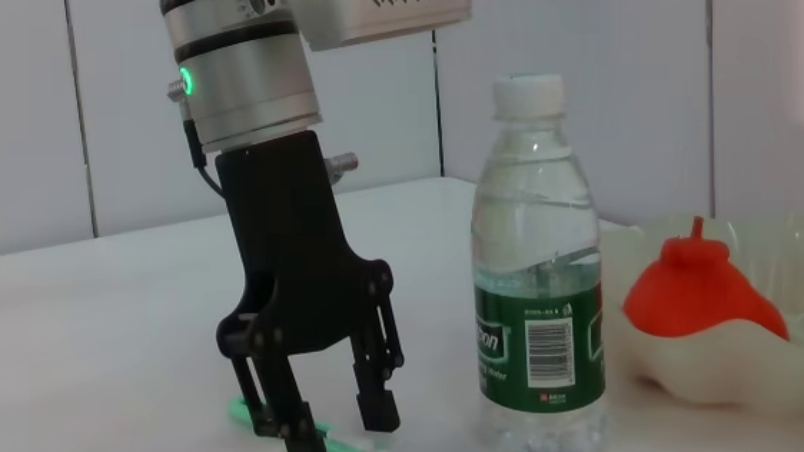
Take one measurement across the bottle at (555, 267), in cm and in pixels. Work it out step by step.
Real size: about 5.7 cm
Edge pixels: (474, 271), (600, 266)
Size in pixels = sqrt((600 - 474)^2 + (271 - 266)^2) = 126 px
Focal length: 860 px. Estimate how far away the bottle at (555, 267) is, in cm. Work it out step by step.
Depth = focal length * real size / size in pixels = 860 * 5.7 / 126 = 38.9 cm
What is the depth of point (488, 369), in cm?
40.1
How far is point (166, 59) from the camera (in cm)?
88.7
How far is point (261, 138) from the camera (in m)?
0.36
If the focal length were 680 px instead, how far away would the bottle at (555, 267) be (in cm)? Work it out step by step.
Depth = focal length * real size / size in pixels = 680 * 5.7 / 126 = 30.8 cm
